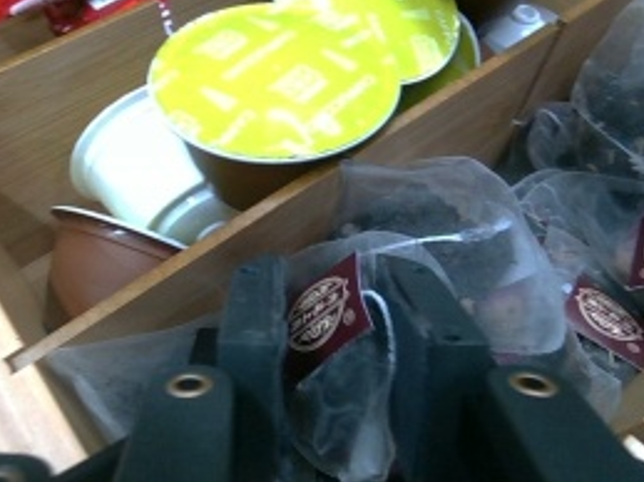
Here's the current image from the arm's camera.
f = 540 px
Which has the lower depth value, the spot at pixel (555, 314) or the spot at pixel (225, 366)? The spot at pixel (225, 366)
What's the distance from my viewpoint to the tea bag at (339, 376)? In centimeters, please. 8.1cm
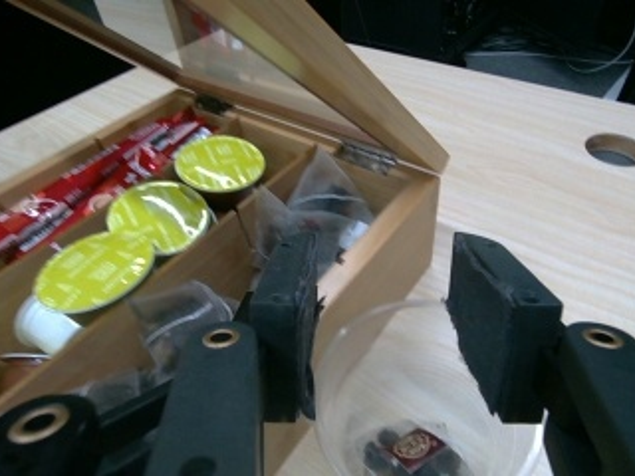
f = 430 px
Which has the lower depth value, the spot at pixel (634, 260) or the spot at pixel (479, 201)? The spot at pixel (634, 260)
What's the distance from my viewpoint to the spot at pixel (626, 262)? In centimeters, please. 27.0cm
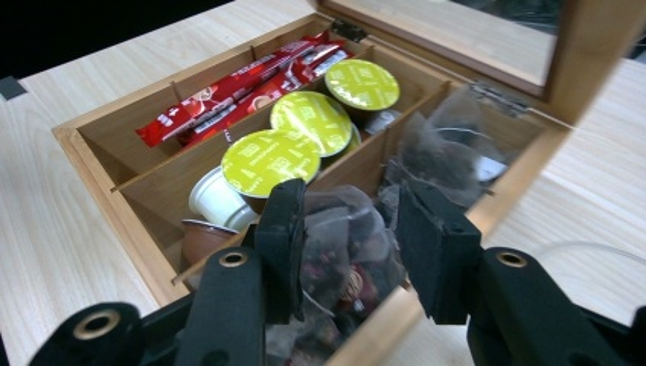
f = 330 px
Which has the lower depth value, the spot at pixel (86, 321) or the spot at pixel (83, 266)? The spot at pixel (86, 321)
What's the distance from my viewpoint to the spot at pixel (588, 44)? In centimeters, please. 14.7cm
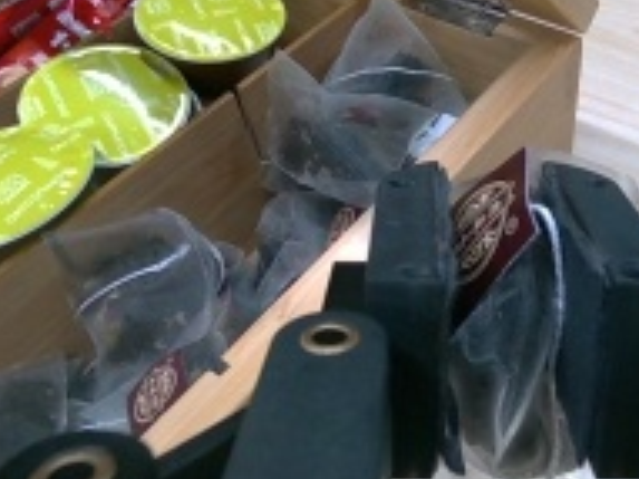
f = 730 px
Which has the lower depth value, the spot at pixel (520, 390) or the spot at pixel (255, 165)? The spot at pixel (520, 390)
What's the distance from my viewpoint to the spot at pixel (299, 226)? In centimeters, please. 22.9cm
